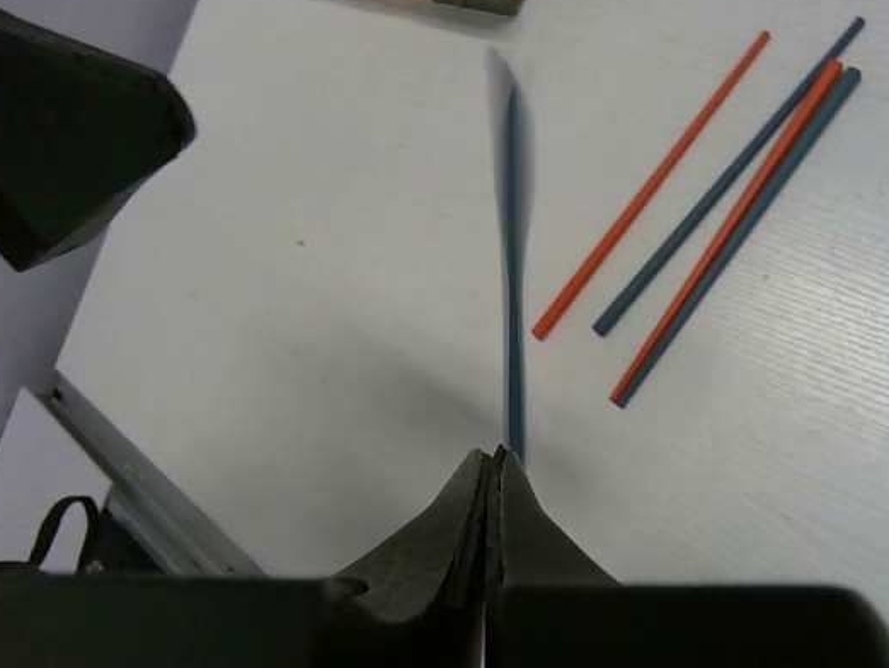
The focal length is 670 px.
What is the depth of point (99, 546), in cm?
52.7
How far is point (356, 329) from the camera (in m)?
0.432
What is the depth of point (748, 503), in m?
0.300
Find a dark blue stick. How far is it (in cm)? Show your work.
Location: (693, 220)
Endpoints: (598, 332), (862, 19)
Size in pixels = √((862 - 598)² + (332 - 19)²) = 409 px
True size ≈ 18.6 cm
Distance from the camera = focal length · true size / size in pixels = 670 · 18.6 / 409 = 30.5 cm
